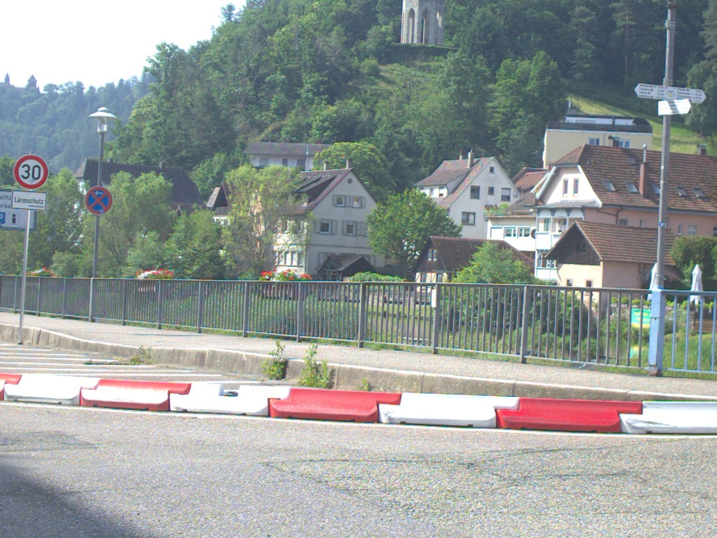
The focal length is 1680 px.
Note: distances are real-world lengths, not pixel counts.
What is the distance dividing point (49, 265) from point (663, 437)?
27.4 meters

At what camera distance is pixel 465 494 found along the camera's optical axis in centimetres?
973

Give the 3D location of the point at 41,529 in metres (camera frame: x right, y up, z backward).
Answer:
(-1.58, -1.29, -8.38)

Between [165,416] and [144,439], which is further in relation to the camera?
[165,416]

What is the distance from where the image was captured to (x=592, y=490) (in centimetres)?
1010

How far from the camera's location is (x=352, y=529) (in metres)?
8.56

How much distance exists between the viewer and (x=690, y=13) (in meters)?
17.2

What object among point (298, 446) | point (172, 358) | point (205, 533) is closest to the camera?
point (205, 533)

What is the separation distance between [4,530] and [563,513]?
117 inches

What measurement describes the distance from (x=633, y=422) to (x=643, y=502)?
4.16 metres

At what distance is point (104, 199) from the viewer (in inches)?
1356

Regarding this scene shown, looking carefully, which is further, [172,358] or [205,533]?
[172,358]

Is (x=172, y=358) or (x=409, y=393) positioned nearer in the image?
(x=409, y=393)

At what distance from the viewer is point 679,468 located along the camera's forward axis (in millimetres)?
11263

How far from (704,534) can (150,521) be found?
2842 millimetres

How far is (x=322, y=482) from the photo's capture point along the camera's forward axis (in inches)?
404

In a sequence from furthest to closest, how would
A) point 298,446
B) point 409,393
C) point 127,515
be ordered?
1. point 409,393
2. point 298,446
3. point 127,515

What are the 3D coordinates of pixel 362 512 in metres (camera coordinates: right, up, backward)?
(0.02, -1.31, -9.14)

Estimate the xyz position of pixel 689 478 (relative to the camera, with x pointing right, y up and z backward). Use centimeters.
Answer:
(211, -133, -1078)

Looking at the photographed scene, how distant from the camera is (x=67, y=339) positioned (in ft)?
90.5

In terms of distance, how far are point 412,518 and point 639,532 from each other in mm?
1183

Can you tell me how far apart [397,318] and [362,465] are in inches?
442

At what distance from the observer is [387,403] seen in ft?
46.7
